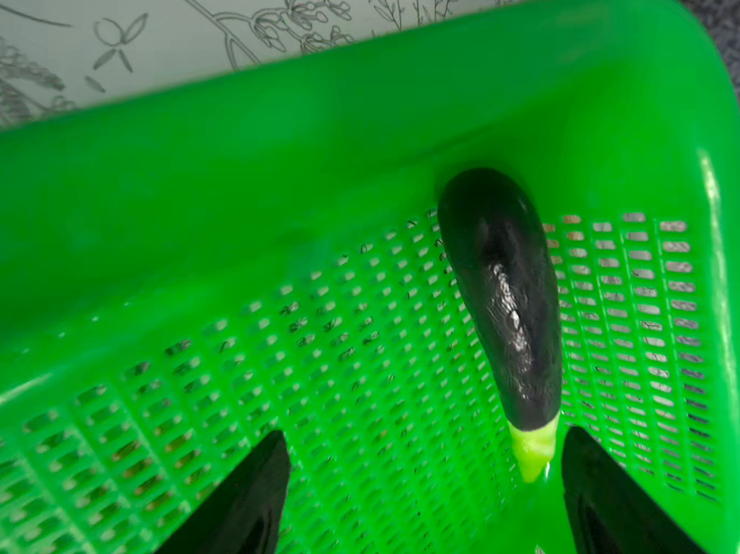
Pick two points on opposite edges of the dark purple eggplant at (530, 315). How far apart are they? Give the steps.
Physical span: about 3.4 cm
Edge pixels: (478, 333), (559, 306)
Span in the image = sqrt((559 - 478)^2 + (333 - 306)^2) = 85 px
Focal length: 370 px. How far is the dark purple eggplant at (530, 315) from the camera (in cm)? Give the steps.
Distance = focal length * physical span / span in the image = 370 * 3.4 / 85 = 14.8 cm
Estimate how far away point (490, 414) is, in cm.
19.7
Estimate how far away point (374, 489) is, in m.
0.16
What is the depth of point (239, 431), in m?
0.13
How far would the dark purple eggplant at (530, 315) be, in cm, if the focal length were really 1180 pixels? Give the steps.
Distance = focal length * physical span / span in the image = 1180 * 3.4 / 85 = 47.2 cm
